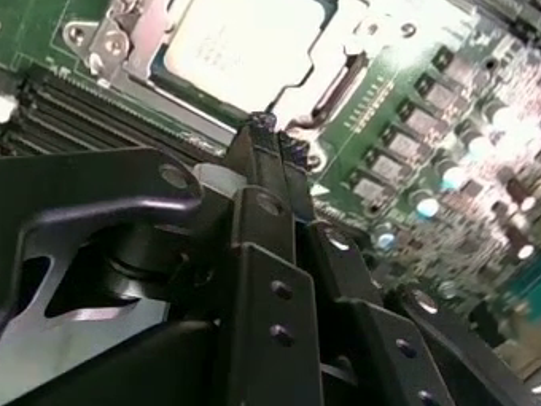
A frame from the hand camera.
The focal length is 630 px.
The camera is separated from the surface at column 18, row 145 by 214 millimeters.
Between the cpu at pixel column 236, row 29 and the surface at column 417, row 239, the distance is 112 millimeters.
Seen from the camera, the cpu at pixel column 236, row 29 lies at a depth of 200 millimeters.
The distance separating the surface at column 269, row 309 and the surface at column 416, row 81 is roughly 154 millimeters.
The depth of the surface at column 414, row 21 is 210 millimeters.
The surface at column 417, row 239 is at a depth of 255 millimeters.
